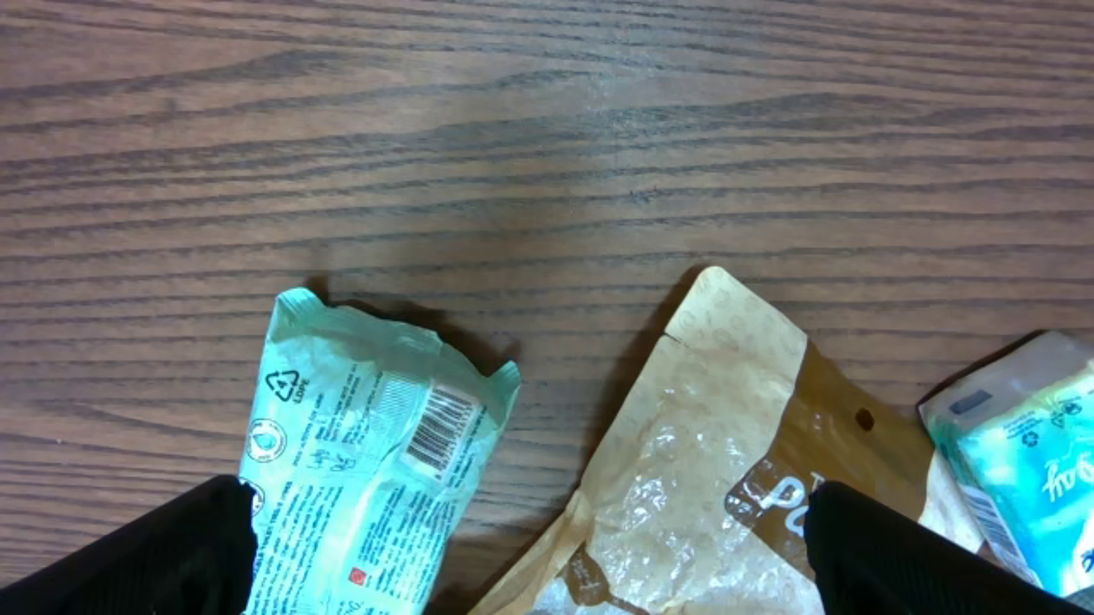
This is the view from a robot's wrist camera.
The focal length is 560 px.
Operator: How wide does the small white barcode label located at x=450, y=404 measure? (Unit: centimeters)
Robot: About 1.4 cm, judging by the image.
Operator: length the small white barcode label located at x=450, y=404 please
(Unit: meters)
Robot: Around 0.029 m, longest side.
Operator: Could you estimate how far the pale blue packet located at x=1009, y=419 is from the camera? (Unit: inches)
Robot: About 6.6 in from the camera.
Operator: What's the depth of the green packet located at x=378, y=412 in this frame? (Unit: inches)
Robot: About 6.5 in from the camera.
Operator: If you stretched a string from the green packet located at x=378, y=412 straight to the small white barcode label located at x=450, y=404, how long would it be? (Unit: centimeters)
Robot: ~2.1 cm
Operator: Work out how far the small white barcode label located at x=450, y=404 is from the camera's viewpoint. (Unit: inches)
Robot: The small white barcode label located at x=450, y=404 sits about 6.6 in away.
